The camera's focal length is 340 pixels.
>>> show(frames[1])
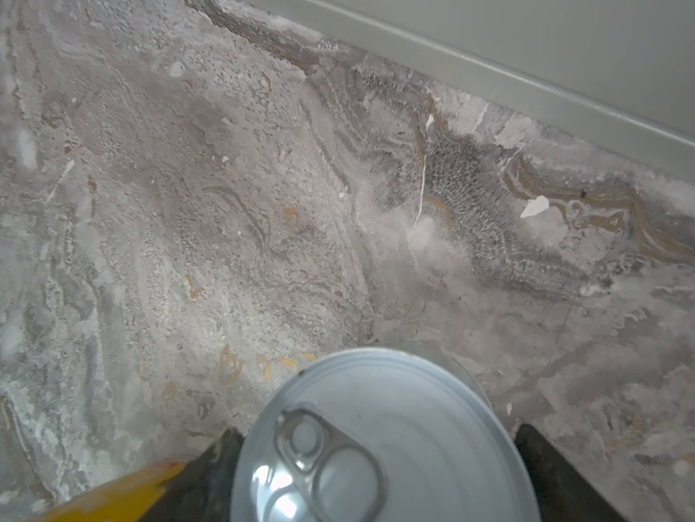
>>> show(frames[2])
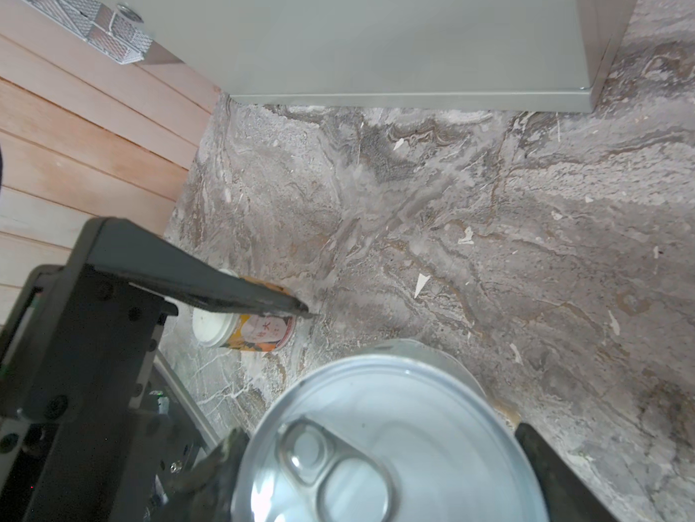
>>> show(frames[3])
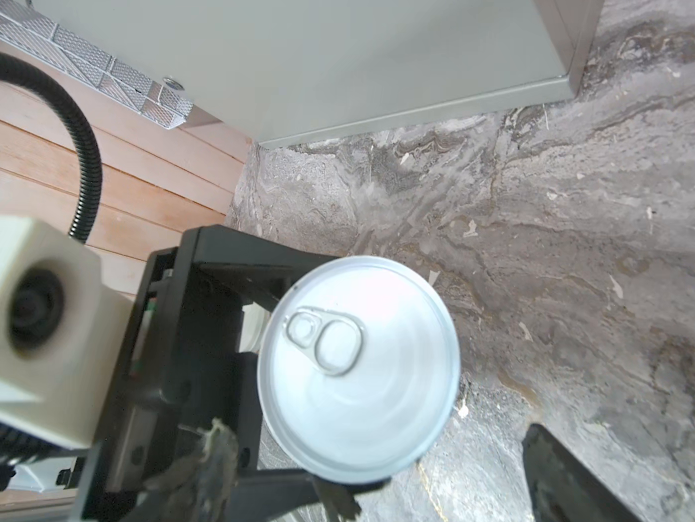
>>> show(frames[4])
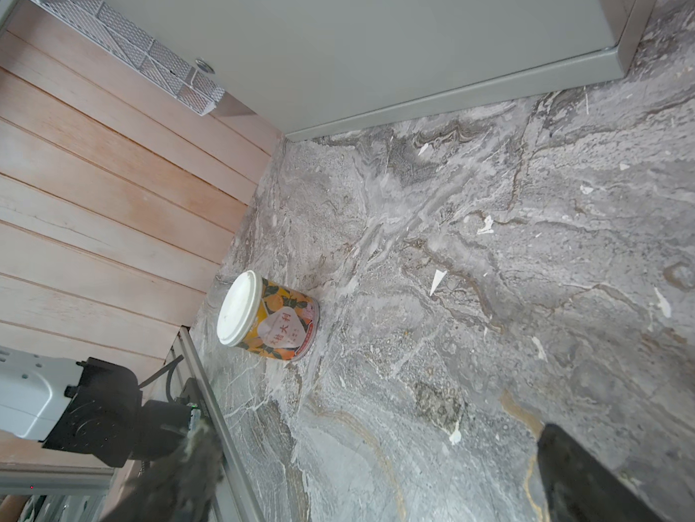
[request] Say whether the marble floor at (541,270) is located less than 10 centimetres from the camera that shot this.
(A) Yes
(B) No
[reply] B
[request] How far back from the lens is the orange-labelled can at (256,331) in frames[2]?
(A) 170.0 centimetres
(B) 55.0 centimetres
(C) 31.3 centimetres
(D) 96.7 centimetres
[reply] C
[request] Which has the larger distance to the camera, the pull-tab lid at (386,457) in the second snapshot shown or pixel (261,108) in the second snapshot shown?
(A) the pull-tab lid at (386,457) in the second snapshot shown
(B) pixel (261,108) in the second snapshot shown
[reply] B
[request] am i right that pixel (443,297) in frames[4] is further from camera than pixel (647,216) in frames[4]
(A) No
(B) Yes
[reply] B
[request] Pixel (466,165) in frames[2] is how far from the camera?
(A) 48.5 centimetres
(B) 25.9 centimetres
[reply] B
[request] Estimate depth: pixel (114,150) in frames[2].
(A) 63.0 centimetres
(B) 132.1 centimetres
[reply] A
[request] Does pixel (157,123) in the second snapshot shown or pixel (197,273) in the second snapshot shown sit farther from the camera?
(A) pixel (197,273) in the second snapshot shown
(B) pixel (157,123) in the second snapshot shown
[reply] B
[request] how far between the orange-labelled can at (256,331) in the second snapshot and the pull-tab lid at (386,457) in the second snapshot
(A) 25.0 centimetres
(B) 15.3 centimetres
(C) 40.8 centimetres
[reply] A
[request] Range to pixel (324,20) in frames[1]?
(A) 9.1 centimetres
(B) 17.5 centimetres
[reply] B
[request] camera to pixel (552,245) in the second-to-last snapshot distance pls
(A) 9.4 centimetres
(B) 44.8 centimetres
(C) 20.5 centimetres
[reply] C
